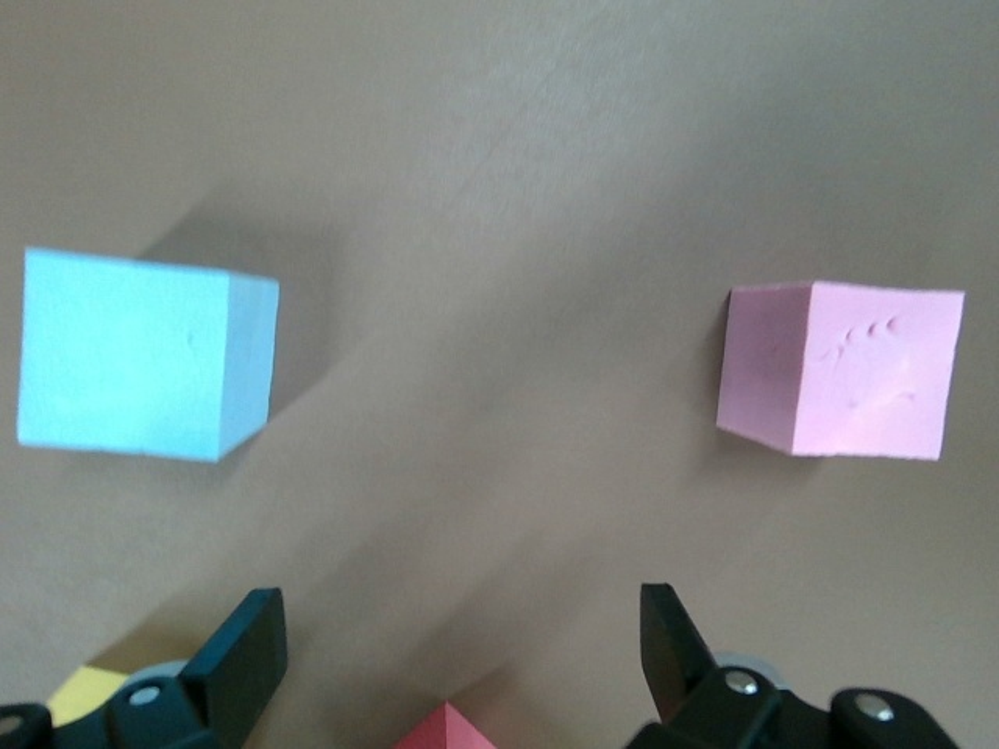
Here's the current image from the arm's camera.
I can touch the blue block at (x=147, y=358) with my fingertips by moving 10.0 centimetres to the left, 6.2 centimetres up and 3.2 centimetres forward.
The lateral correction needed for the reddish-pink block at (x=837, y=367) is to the right.
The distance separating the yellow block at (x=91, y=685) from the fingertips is 18.7 centimetres.
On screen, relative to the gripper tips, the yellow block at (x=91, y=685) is lower.
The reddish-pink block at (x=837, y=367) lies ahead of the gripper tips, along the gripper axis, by 5.6 centimetres.
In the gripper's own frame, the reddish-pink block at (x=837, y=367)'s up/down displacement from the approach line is 5.7 centimetres up.
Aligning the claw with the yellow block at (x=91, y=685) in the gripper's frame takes 15.6 centimetres to the left and 7.5 centimetres down.
